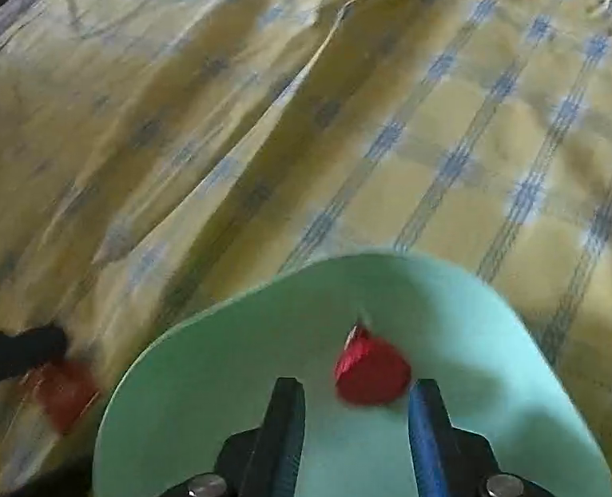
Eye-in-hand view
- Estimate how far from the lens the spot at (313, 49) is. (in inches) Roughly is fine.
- 8 in.
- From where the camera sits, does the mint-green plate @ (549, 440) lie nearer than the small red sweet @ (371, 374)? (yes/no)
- Yes.
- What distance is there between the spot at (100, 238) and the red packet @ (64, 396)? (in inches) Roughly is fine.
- 3 in.
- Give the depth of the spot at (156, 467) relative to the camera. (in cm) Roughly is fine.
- 14 cm.
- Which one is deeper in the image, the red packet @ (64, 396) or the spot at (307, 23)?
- The spot at (307, 23).
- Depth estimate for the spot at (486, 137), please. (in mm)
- 177 mm.
